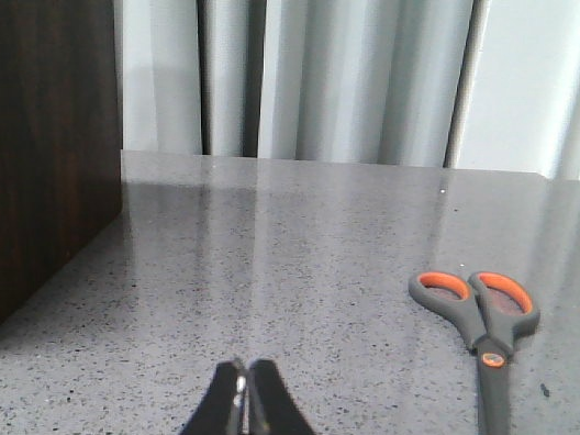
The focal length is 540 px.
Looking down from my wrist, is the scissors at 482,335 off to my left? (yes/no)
no
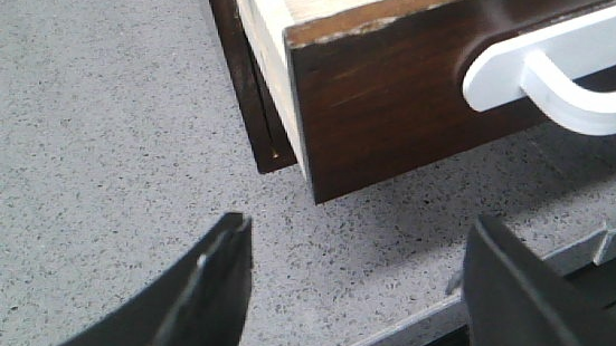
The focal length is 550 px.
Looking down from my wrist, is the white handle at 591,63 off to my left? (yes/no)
no
